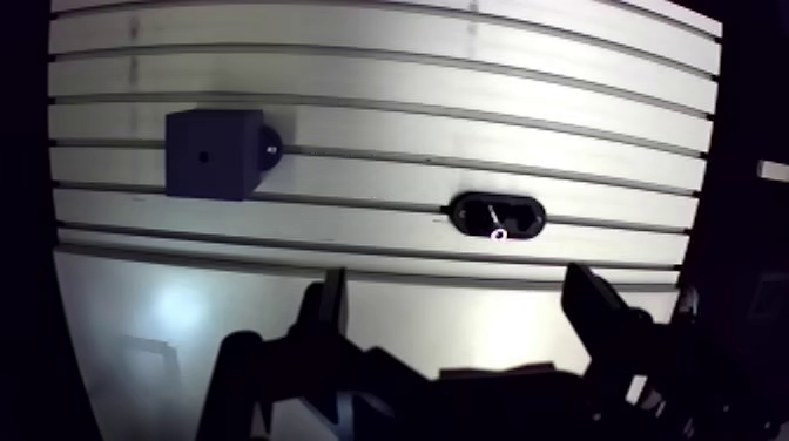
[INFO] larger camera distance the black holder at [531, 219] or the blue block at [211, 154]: black holder
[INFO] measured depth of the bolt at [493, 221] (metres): 0.433
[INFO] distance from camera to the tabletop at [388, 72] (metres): 0.415
